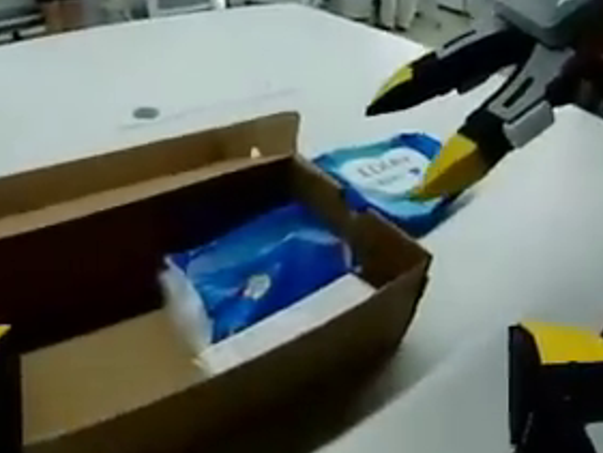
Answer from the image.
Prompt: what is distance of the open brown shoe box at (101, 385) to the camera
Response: 28.1 centimeters

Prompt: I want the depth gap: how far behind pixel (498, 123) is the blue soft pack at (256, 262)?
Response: 9.1 centimeters

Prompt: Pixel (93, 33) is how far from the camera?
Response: 95.5 centimeters

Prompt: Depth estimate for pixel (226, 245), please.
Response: 33.0 centimeters

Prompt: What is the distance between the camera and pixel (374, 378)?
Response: 31.2 centimeters

